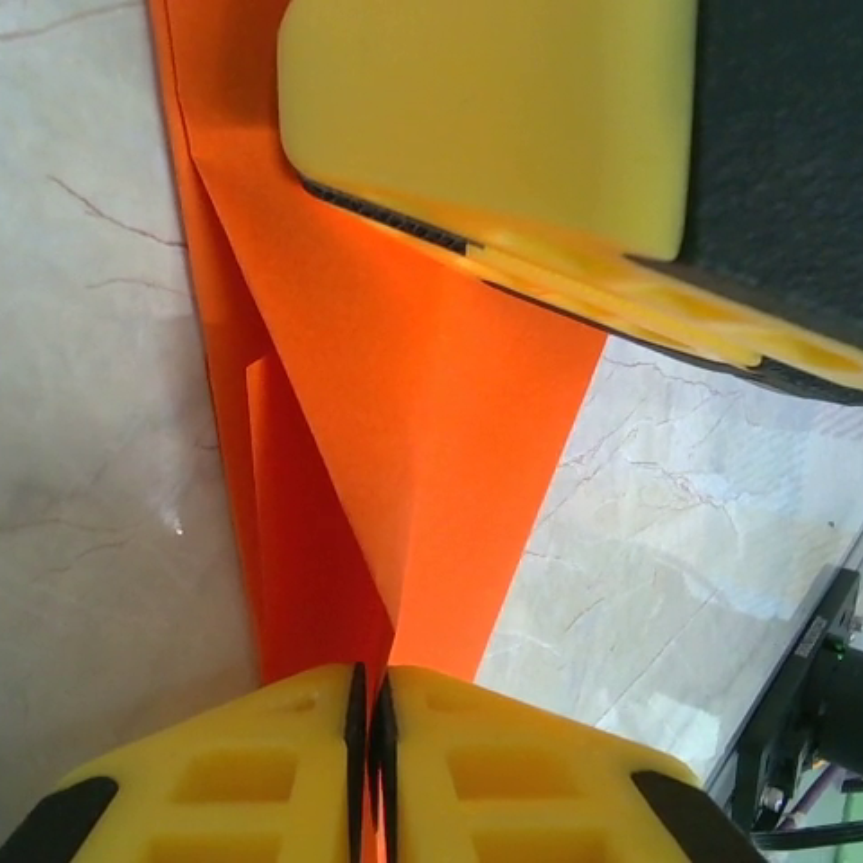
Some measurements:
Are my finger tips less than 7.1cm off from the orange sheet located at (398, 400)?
yes

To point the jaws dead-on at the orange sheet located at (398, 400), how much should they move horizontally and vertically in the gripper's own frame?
0.4cm to the right and 3.3cm up

